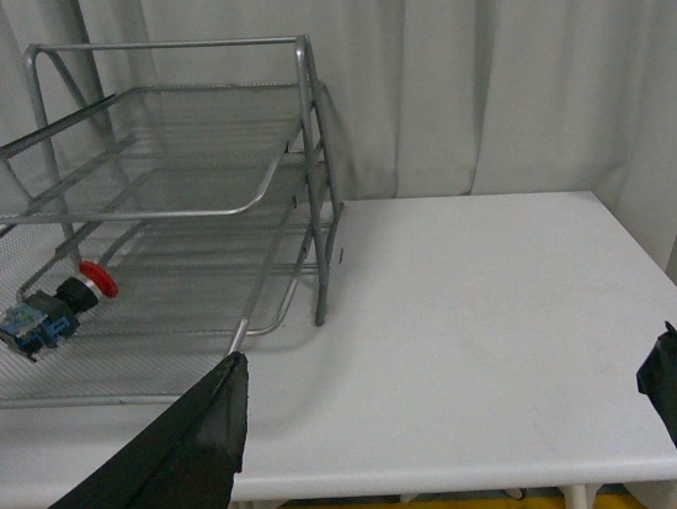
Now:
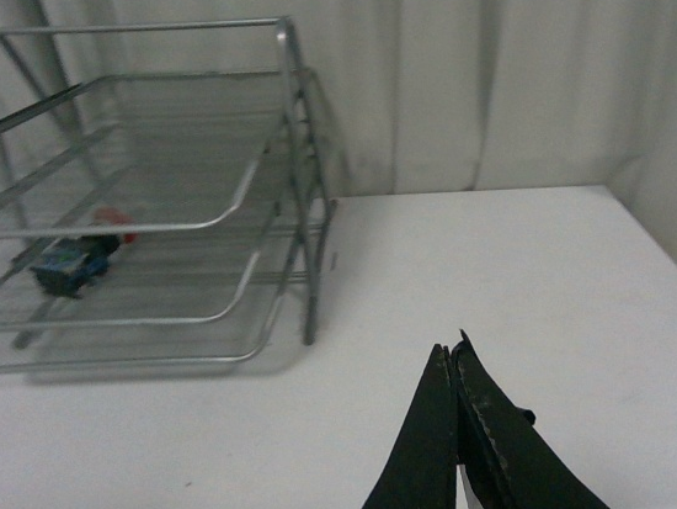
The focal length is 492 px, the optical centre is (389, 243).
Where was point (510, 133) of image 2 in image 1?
[503, 142]
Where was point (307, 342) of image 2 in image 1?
[317, 323]
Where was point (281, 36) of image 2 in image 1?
[298, 52]
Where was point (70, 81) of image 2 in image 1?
[106, 92]
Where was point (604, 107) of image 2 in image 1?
[590, 119]
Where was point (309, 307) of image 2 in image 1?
[320, 293]
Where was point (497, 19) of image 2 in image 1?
[491, 38]
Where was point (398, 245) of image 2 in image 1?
[400, 242]
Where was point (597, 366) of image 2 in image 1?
[577, 345]
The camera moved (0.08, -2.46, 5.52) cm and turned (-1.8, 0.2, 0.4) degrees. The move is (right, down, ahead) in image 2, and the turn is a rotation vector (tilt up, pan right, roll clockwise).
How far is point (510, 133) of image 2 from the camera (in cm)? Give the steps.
Same point in image 1: (503, 142)
Lens distortion: small
Corrected for the turn = (503, 142) rotated by (1.8, -0.2, -0.4) degrees = (501, 125)
Disparity in x = 501 − 510 = -9 px, too small to triangulate
Depth ≈ 65.1 cm
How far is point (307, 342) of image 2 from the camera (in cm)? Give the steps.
Same point in image 1: (317, 323)
Lens distortion: small
Corrected for the turn = (317, 323) rotated by (1.8, -0.2, -0.4) degrees = (316, 308)
Disparity in y = 308 − 342 = -34 px
Pixels from centre = 308 − 243 = 65 px
Depth = (focal length × move down − pixels from centre × move ahead) / disparity = (492 × (-2.46) − 65 × 5.52) / (-34) = (-1210.32 − 358.8) / (-34) = -1569.12 / (-34) = 46.2 cm
